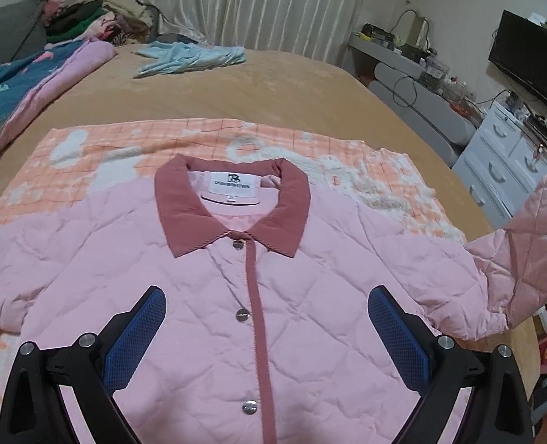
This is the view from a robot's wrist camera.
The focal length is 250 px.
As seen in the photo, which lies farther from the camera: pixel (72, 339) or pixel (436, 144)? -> pixel (436, 144)
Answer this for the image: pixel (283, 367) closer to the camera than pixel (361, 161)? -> yes
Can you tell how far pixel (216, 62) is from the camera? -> 83.3 cm
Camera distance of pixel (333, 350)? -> 23.8 cm
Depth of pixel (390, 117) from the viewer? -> 86.5 cm
